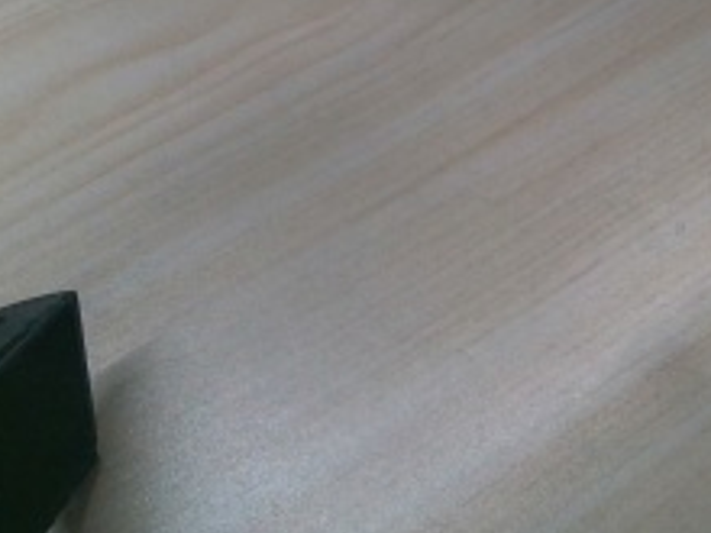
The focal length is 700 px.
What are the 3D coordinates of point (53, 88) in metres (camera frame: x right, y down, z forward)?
(-0.057, -0.033, 0.131)

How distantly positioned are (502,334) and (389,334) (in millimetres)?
17

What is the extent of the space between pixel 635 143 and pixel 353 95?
0.168 ft

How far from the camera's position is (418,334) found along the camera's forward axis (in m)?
0.11

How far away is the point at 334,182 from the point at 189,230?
0.03m

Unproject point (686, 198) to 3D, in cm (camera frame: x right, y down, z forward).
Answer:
(5.6, -1.2, 11.9)

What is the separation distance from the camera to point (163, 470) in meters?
0.10

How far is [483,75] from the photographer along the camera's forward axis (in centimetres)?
13.2

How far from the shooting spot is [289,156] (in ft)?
0.41

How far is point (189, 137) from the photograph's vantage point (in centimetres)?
12.6

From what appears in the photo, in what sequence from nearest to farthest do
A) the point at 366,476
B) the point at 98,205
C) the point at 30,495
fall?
the point at 30,495 → the point at 366,476 → the point at 98,205

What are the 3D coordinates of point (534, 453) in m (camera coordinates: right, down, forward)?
(0.026, 0.027, 0.100)

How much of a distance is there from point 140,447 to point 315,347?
1.15 inches

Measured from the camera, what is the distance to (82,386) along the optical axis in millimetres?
85

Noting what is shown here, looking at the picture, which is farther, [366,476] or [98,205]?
[98,205]

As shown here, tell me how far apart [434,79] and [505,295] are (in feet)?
0.15

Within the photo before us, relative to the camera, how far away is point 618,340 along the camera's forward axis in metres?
0.11

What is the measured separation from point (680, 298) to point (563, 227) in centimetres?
2.1

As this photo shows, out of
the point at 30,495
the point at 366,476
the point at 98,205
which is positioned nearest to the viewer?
the point at 30,495

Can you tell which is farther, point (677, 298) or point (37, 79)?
point (37, 79)

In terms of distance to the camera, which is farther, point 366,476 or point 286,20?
point 286,20

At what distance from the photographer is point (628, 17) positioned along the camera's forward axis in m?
0.14

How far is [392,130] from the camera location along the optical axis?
12.6 centimetres
